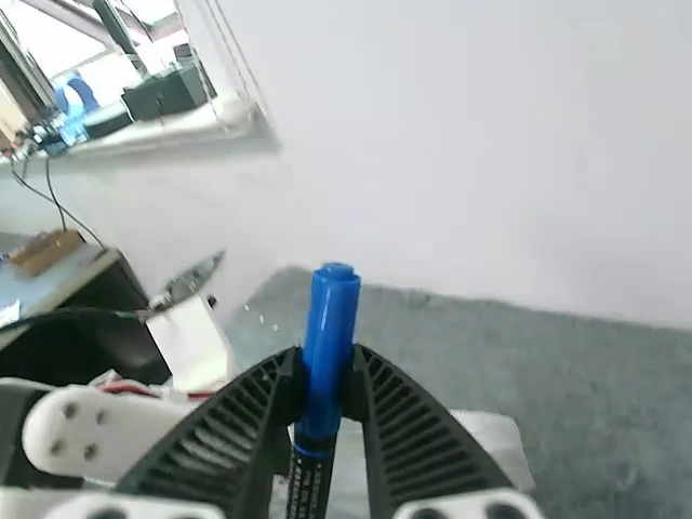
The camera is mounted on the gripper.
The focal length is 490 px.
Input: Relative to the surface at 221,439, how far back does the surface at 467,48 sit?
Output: About 322 millimeters.
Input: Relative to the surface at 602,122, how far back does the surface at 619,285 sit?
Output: About 80 millimeters.
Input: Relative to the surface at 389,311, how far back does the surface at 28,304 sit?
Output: About 536 millimeters.
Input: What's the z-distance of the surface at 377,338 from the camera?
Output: About 599 millimeters.
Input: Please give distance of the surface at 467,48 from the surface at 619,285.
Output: About 264 millimeters.
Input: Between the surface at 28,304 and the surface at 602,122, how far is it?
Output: About 1271 millimeters.
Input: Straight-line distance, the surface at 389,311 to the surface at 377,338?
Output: About 48 millimeters.
